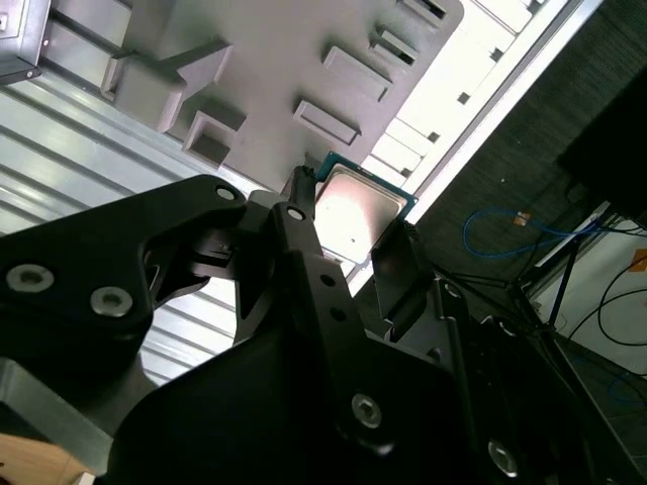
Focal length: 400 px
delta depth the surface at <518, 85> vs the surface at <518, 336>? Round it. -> approximately 22 cm
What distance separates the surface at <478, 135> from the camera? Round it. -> approximately 35 cm
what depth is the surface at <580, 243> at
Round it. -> approximately 117 cm
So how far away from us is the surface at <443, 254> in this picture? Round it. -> approximately 142 cm
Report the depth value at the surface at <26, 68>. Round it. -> approximately 31 cm
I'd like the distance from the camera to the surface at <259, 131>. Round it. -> approximately 35 cm
